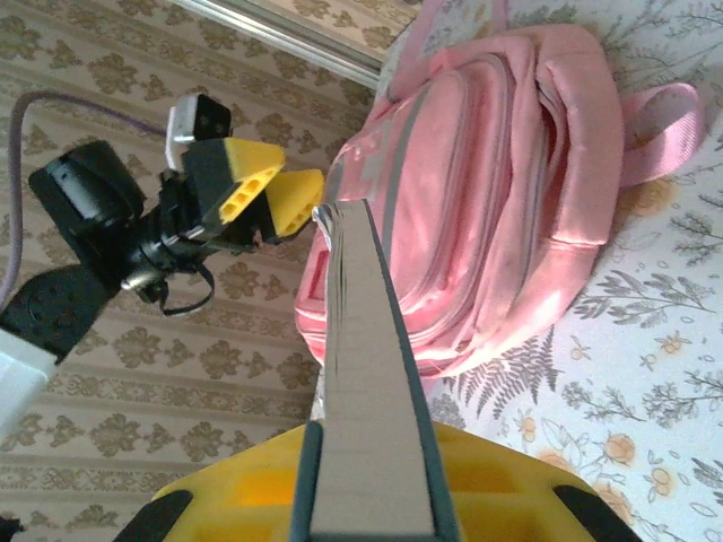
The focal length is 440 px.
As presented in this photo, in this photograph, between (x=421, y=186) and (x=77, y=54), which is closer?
(x=421, y=186)

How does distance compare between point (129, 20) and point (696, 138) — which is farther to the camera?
point (129, 20)

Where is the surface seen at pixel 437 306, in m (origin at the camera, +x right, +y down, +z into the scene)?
(0.057, 0.028, 0.344)

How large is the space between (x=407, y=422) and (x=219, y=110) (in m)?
0.370

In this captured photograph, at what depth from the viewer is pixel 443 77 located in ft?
1.275

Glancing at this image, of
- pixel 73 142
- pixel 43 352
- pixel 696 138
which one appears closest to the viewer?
pixel 696 138

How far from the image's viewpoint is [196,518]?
0.056 m

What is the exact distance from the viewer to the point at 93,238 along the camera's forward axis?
367 mm

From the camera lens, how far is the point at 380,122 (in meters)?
0.527

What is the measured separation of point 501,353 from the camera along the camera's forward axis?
37.5cm

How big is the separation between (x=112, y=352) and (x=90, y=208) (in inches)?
17.21

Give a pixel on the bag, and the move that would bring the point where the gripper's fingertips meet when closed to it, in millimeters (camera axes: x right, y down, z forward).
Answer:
(424, 192), offset (47, -98, 262)

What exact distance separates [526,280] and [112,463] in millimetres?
713

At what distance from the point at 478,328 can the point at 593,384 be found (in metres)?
0.083

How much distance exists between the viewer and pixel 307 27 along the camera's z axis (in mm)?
806

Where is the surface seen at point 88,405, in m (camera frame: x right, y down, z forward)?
(-0.433, 0.212, 0.683)

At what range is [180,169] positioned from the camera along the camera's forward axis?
34.5cm

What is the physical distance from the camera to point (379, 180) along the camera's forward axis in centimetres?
46.7
